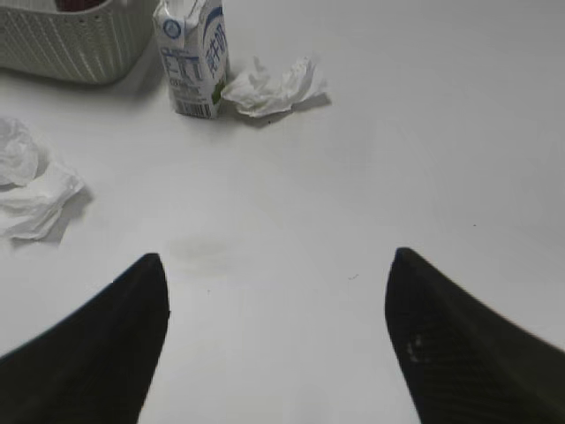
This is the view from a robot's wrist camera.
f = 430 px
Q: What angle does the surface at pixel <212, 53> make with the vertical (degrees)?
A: approximately 6°
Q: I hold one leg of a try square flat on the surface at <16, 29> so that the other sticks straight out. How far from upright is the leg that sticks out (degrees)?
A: approximately 85°
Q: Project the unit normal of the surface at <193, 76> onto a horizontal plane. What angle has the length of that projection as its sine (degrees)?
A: approximately 89°
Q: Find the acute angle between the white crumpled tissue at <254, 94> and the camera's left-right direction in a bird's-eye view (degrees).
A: approximately 27°
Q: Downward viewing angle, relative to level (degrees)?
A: approximately 63°
